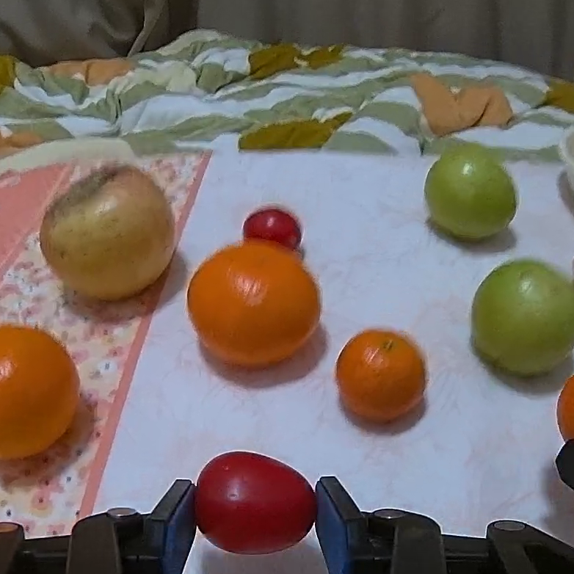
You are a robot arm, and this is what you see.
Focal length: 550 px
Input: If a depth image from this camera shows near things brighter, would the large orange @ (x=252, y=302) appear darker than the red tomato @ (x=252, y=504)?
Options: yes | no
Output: yes
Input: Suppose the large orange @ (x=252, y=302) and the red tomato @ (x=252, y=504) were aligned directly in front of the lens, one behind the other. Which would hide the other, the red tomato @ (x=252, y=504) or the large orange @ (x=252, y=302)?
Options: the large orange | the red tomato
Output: the red tomato
